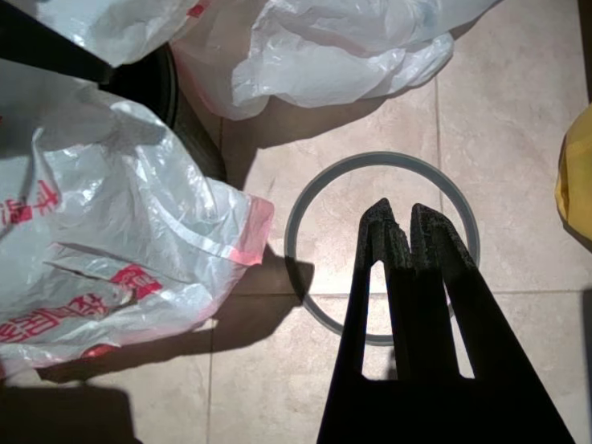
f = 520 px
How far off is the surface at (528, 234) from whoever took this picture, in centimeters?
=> Roughly 60.2 cm.
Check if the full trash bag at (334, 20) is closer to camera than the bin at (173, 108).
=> No.
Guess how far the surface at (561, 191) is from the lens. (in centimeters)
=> Maybe 59.5 cm.
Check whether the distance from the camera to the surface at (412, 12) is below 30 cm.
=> No.
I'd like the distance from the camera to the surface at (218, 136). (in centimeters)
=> Estimated at 68.5 cm.
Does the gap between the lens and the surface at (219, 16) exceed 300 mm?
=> Yes.
